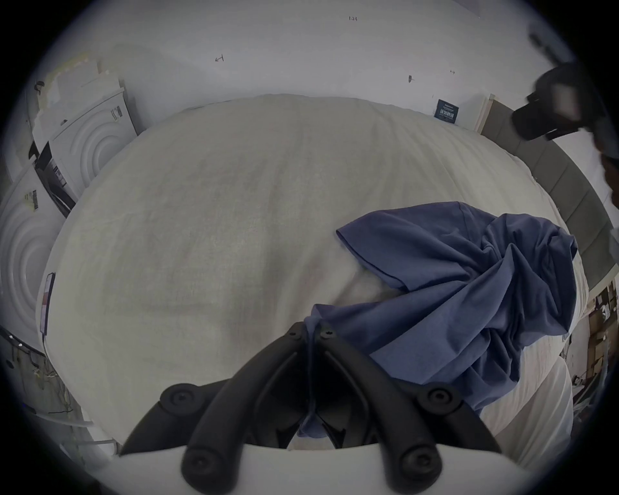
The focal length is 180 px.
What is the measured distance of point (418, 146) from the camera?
0.335 m

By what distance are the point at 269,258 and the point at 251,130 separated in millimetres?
342

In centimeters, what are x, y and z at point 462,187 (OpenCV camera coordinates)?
(29.2, -11.6, 25.8)

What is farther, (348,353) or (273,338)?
(273,338)

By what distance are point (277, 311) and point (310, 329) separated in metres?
0.047

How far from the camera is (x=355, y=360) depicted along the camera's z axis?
2.62 inches

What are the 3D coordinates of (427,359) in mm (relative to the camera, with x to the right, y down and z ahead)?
(94, 89, 110)

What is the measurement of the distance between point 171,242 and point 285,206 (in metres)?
0.144

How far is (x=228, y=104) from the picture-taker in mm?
569

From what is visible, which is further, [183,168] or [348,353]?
[183,168]

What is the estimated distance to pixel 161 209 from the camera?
20.9cm

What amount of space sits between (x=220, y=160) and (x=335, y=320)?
307mm

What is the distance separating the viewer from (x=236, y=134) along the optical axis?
33.8 cm

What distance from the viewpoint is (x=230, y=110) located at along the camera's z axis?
49.5cm

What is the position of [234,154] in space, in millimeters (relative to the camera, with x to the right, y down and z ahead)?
(-133, -167, 282)

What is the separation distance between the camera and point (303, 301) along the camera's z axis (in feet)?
0.486

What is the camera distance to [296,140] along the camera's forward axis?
30.9 cm

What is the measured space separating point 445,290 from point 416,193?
15.1cm

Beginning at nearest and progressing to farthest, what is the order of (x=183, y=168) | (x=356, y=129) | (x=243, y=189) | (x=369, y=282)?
(x=369, y=282), (x=243, y=189), (x=183, y=168), (x=356, y=129)

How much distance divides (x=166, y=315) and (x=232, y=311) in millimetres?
73

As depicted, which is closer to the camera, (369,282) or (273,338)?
(273,338)

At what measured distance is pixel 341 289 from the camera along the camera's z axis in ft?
0.505

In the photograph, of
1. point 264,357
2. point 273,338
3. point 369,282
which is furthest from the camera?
point 369,282
